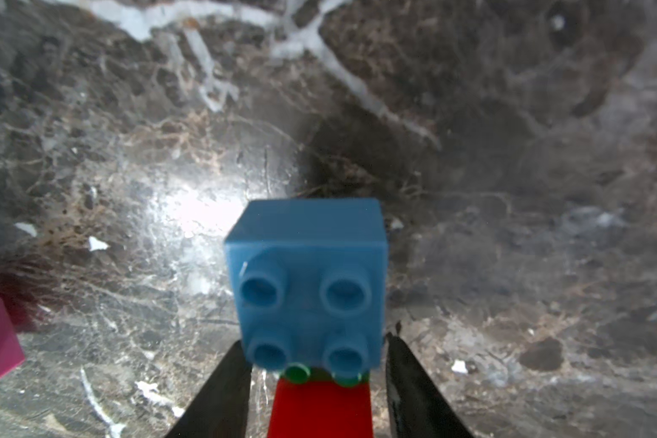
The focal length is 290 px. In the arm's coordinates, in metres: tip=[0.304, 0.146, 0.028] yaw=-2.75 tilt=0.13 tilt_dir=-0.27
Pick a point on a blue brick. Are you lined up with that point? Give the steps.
Blue brick: at (304, 249)
Spot straight below the gripper: (315, 353)
Offset right in the image ≈ 0.000 m
Offset up in the image ≈ 0.052 m
Image right, in the arm's axes = (cos(yaw), sin(yaw)) = (cos(-2.75), sin(-2.75)) = (-0.924, -0.382)
Image up, in the arm's axes = (-sin(yaw), cos(yaw)) = (0.382, -0.924)
Move = offset right · image right + offset up · image up = 0.000 · (-0.924, -0.382) + 0.052 · (0.382, -0.924) = (0.020, -0.048) m
Goal = tip + move = (0.304, 0.146) + (0.020, -0.048) = (0.324, 0.098) m
Length of the move = √(0.020² + (-0.048)²) = 0.052 m
Lined up (within 0.02 m)? 0.052 ≥ 0.02, so no
